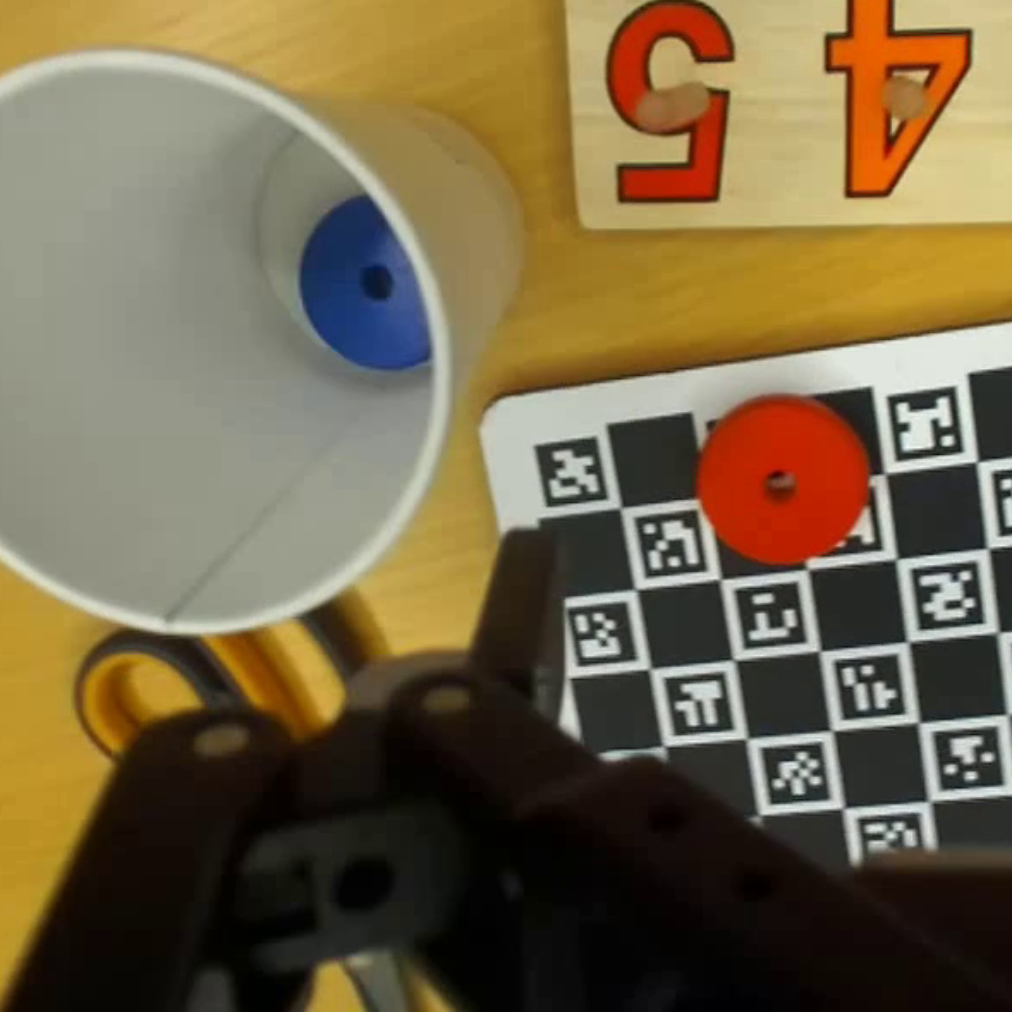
If the image is read out row by row starting from the top, is the blue disc seen at (359, 279) reached after the white cup?
no
Picture a shutter sliding down over the image from the top. Which gets covered first: the white cup or the blue disc seen at (359, 279)?
the blue disc
Suppose a light puff of air blows the blue disc seen at (359, 279) slightly toward the camera's left. Do the blue disc seen at (359, 279) and the white cup end up further apart or closer together?
closer together
If the wrist camera were aimed at the blue disc seen at (359, 279), which way should it pan to aim at the orange disc seen at (787, 456), left or right?
right
Which side of the white cup do I nudge, right or left, so it ends up closer to the middle of the image?
left
If a printed copy of the photo were rotated by 180 degrees twice, where would the checkered board seen at (947, 691) be, left or right?
right
